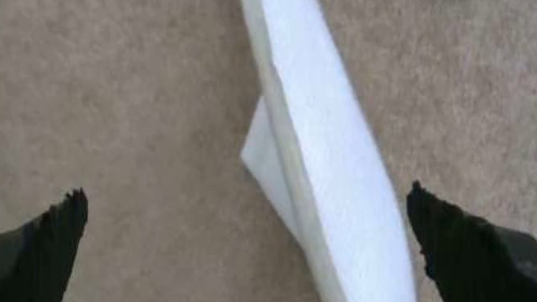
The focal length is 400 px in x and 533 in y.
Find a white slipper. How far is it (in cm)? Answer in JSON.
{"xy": [311, 152], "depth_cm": 20.9}
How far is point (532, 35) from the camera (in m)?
0.295
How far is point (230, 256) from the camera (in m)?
0.256
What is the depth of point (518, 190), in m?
0.274
